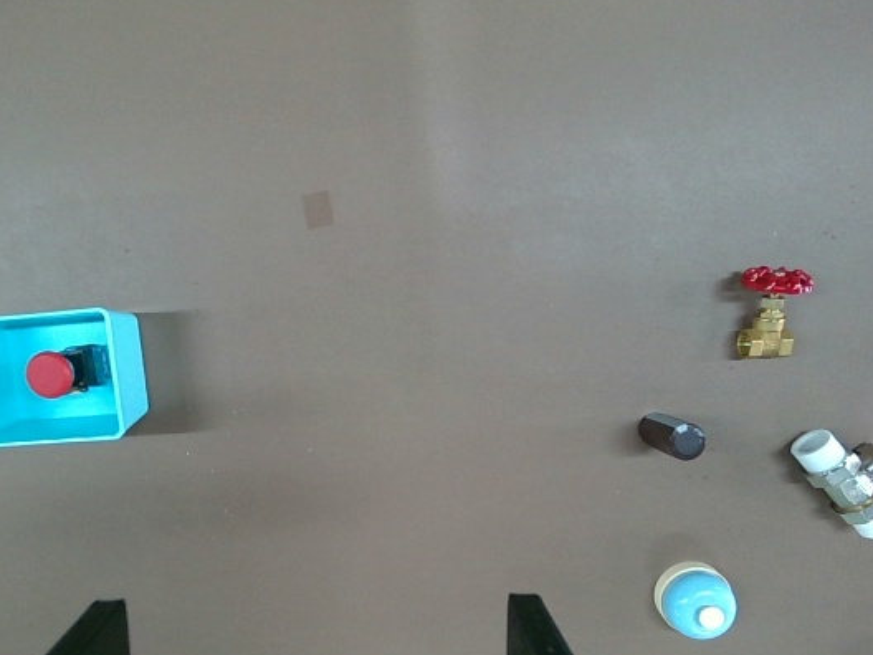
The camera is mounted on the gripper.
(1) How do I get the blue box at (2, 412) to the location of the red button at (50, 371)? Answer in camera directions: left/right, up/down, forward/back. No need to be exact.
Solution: right: 3 inches, up: 1 inch, back: 2 inches
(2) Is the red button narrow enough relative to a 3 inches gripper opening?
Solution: yep
